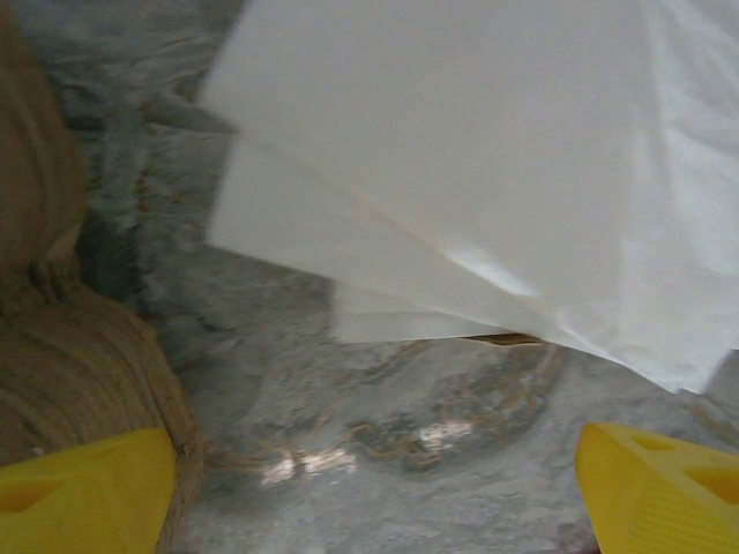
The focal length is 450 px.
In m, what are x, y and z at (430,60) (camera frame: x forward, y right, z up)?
(0.137, 0.018, 0.066)

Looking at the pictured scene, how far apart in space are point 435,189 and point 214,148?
0.103 m

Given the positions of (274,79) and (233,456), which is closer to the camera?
(274,79)

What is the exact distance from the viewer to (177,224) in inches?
7.69

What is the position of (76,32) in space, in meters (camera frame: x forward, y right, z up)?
(0.177, -0.117, 0.097)

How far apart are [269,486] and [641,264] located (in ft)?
0.644

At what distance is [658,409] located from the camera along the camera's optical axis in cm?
23.2

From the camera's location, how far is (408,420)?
22.3cm

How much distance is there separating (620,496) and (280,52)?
12.6 centimetres

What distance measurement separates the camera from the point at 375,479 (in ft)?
0.748

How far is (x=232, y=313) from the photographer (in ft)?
0.673

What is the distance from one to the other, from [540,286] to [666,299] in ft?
0.185

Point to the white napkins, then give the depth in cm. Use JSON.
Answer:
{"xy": [520, 150], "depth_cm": 15.0}

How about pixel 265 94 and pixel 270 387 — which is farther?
pixel 270 387

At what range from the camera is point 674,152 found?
0.161m

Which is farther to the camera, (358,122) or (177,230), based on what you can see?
(177,230)

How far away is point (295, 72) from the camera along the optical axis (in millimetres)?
121

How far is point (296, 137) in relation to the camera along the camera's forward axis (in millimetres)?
123
